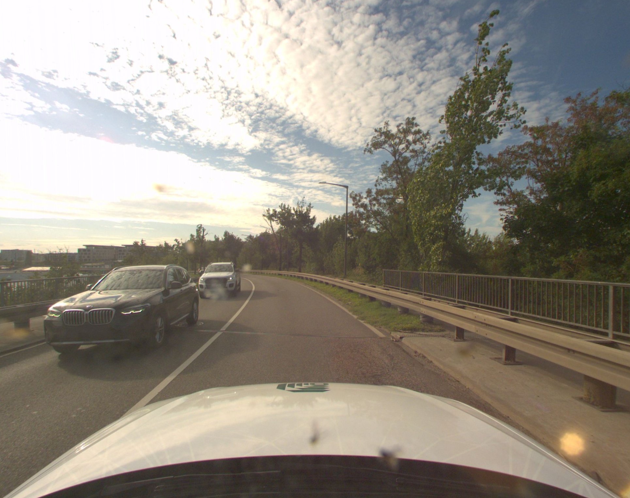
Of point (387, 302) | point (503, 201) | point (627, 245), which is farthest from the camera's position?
point (503, 201)

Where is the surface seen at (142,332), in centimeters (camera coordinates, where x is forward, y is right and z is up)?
(543, -310, -147)

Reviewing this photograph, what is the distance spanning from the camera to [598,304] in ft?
21.9

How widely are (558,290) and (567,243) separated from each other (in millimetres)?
4897

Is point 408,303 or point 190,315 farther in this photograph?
point 190,315

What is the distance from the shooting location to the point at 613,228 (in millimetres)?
10619

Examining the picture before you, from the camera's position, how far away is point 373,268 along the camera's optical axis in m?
25.2

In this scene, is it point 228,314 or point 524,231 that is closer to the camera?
point 228,314

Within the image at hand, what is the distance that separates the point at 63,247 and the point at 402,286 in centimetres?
2236

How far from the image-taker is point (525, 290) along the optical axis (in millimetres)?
7867

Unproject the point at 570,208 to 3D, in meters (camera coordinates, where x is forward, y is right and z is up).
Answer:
(11.25, 8.58, 1.31)

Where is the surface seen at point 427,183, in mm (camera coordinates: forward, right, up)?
(12905, 4386, 2522)

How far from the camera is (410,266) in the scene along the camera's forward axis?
17.0 meters

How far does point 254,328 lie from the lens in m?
7.83

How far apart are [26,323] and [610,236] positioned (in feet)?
53.6

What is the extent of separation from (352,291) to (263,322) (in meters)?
6.65

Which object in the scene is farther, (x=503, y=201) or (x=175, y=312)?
(x=503, y=201)

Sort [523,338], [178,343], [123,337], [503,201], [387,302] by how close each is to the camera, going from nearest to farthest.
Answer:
[523,338], [123,337], [178,343], [387,302], [503,201]

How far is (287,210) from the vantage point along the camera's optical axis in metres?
34.7

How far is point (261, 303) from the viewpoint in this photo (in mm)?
12793

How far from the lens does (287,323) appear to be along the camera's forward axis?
8.16 metres

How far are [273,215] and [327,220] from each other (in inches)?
566

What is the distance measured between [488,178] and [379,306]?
658 cm
